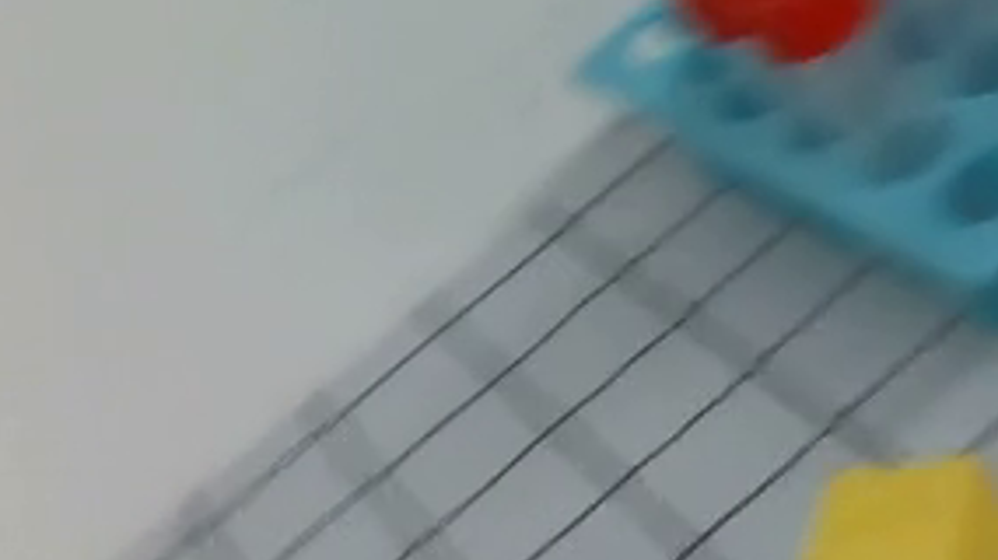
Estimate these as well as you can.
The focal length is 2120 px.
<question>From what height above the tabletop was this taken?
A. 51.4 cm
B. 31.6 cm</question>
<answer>B. 31.6 cm</answer>
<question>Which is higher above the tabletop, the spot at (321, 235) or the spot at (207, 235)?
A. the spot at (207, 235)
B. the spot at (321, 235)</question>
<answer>A. the spot at (207, 235)</answer>
